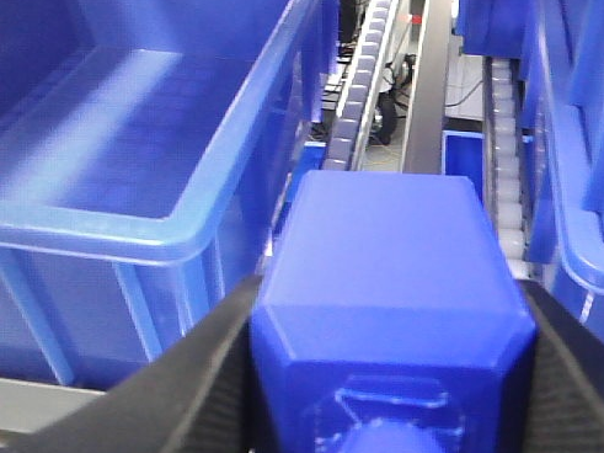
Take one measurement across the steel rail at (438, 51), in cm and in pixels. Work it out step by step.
Actual span: about 4.2 cm
Edges: (418, 49), (451, 53)
Apparent span = sqrt((451 - 418)^2 + (53 - 49)^2) = 33 px
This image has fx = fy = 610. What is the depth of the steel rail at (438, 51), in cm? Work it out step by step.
Depth = focal length * actual span / apparent span = 610 * 4.2 / 33 = 77.6 cm
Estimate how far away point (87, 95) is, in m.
0.68
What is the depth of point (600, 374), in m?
0.08
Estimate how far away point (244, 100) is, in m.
0.38
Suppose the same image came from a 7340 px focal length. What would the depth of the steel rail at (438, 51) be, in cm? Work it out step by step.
Depth = focal length * actual span / apparent span = 7340 * 4.2 / 33 = 934.2 cm
